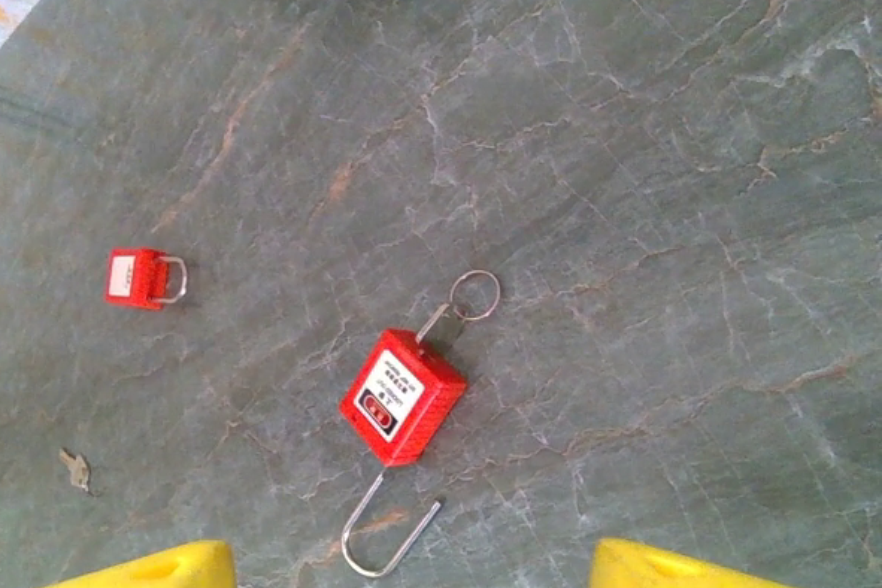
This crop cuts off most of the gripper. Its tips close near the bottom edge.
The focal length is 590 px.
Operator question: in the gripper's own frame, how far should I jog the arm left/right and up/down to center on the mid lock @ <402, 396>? 4 mm left, 49 mm down.
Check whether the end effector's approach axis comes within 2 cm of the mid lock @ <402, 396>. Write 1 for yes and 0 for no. 0
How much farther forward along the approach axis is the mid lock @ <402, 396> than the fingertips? 138 mm forward.
